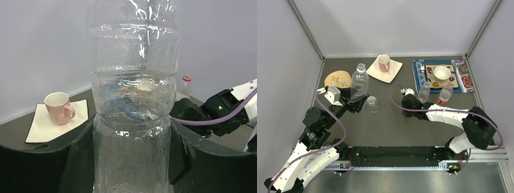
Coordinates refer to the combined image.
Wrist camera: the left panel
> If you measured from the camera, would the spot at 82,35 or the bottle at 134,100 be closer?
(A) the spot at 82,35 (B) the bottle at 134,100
(B) the bottle at 134,100
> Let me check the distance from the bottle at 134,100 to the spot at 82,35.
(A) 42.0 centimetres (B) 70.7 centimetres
(B) 70.7 centimetres
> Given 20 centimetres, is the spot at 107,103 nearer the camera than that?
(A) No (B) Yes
(B) Yes
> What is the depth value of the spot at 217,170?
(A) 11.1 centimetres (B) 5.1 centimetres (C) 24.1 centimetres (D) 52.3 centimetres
(B) 5.1 centimetres
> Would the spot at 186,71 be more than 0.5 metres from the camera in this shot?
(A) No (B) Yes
(B) Yes
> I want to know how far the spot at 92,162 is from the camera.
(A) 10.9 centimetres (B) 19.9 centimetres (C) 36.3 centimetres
(A) 10.9 centimetres
